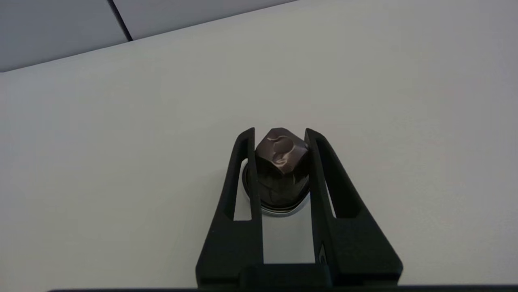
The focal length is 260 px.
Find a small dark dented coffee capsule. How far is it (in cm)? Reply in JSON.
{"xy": [281, 150], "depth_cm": 10.6}
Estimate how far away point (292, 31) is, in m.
0.23
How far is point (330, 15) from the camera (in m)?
0.24
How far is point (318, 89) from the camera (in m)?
0.18
